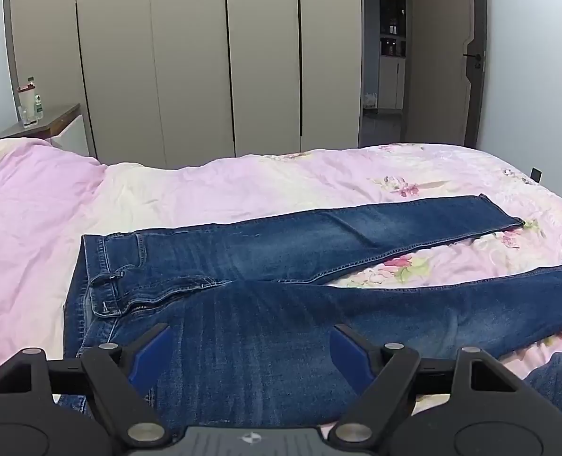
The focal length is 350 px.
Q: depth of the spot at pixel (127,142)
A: The spot at pixel (127,142) sits about 192.0 centimetres away.
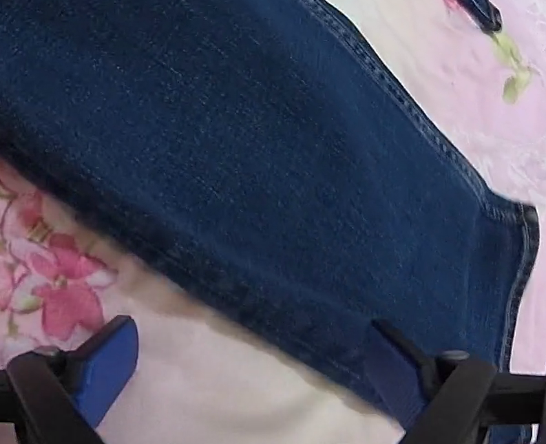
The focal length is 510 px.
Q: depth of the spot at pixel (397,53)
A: The spot at pixel (397,53) sits about 25.9 centimetres away.
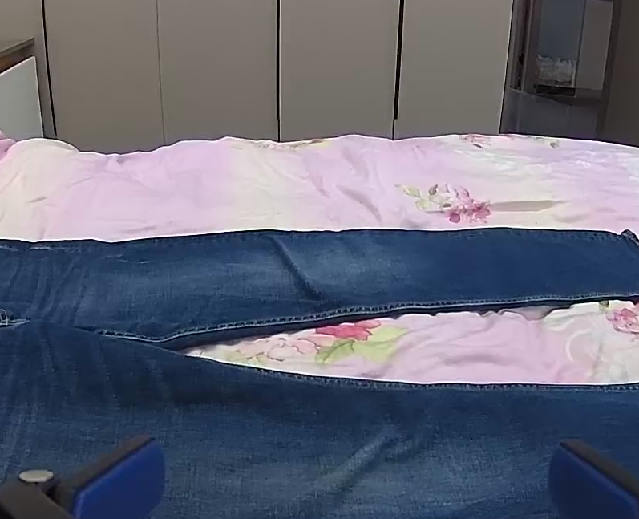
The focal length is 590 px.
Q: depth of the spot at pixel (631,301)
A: The spot at pixel (631,301) sits about 65.2 centimetres away.
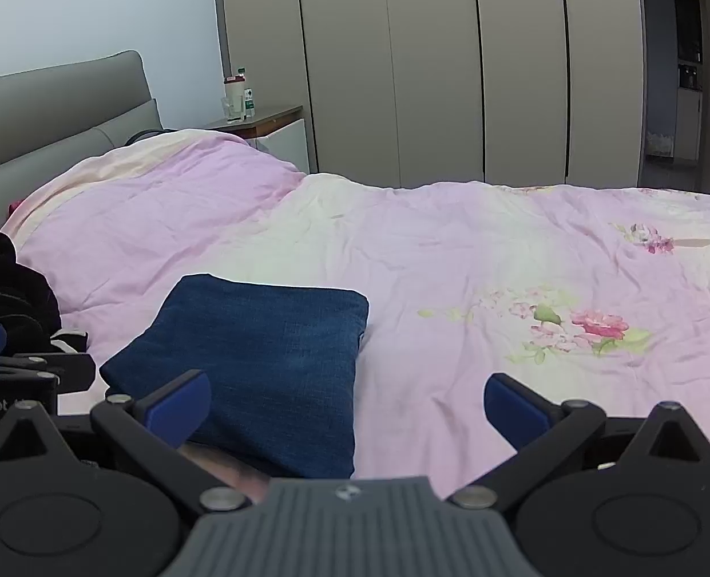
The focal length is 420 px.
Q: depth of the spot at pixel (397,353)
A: The spot at pixel (397,353) sits about 48.9 centimetres away.
